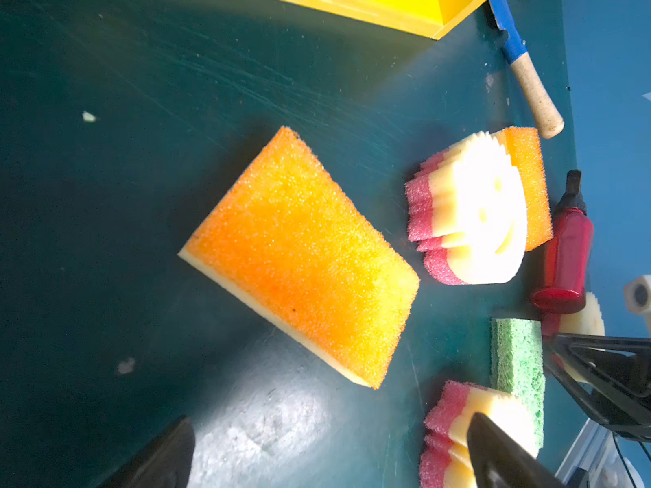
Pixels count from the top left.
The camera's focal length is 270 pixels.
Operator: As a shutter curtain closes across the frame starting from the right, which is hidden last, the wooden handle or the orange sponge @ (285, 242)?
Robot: the orange sponge
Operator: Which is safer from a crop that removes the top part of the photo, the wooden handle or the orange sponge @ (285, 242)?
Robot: the orange sponge
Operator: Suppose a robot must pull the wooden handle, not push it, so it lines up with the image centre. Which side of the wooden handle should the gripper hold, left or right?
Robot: left
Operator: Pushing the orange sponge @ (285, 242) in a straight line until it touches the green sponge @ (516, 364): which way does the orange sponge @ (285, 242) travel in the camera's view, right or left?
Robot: right
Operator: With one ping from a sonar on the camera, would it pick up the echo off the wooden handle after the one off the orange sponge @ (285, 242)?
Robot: yes
